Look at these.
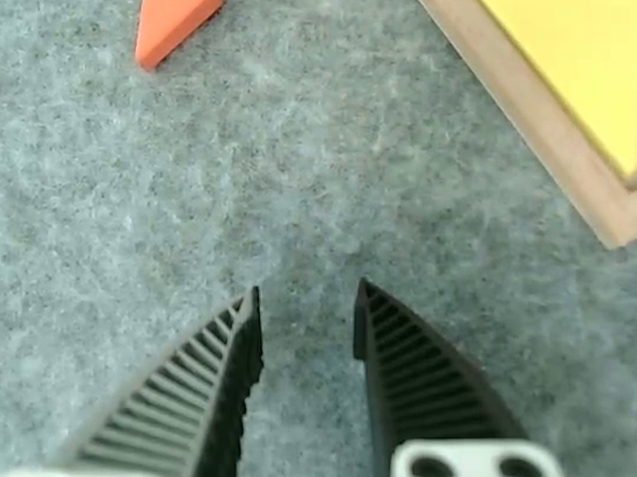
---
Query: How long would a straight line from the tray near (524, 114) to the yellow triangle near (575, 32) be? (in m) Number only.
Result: 0.027
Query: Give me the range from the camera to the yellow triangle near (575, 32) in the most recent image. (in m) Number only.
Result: 0.146
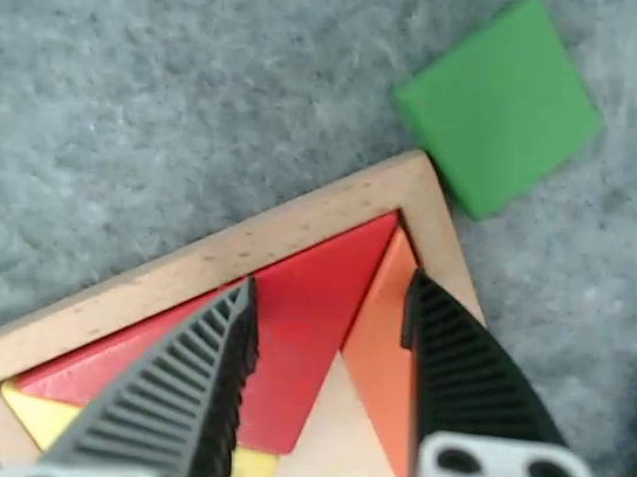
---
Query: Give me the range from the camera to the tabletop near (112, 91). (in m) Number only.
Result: 0.111
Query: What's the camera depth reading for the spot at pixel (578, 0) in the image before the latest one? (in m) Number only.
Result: 0.148
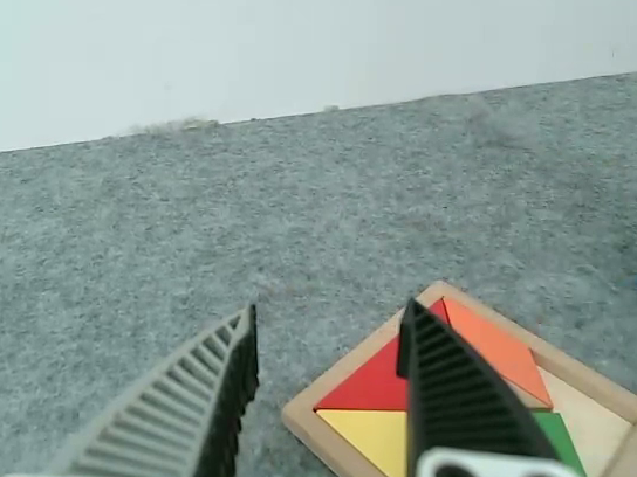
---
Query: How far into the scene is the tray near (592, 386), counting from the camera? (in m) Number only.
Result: 0.236
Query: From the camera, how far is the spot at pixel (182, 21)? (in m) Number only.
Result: 0.383
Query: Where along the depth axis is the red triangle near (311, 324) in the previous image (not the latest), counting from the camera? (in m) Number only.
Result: 0.129
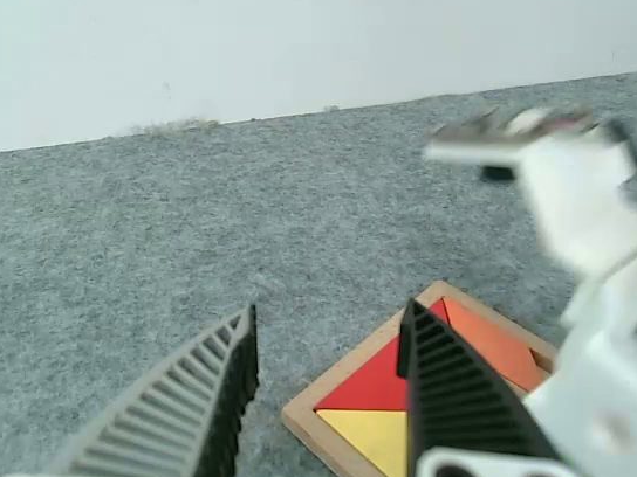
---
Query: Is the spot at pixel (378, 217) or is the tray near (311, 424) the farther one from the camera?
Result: spot at pixel (378, 217)
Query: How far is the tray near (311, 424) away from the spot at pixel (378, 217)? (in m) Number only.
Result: 0.155
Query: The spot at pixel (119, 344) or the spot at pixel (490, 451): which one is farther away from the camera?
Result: spot at pixel (119, 344)
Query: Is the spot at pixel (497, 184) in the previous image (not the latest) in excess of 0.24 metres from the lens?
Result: Yes.
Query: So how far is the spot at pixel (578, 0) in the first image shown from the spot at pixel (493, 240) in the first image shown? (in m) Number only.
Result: 0.071
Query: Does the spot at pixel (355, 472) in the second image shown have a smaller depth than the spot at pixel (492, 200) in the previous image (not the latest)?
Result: Yes.
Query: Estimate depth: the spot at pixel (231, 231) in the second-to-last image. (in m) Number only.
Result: 0.326
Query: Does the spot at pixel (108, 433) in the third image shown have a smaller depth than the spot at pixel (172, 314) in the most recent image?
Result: Yes.
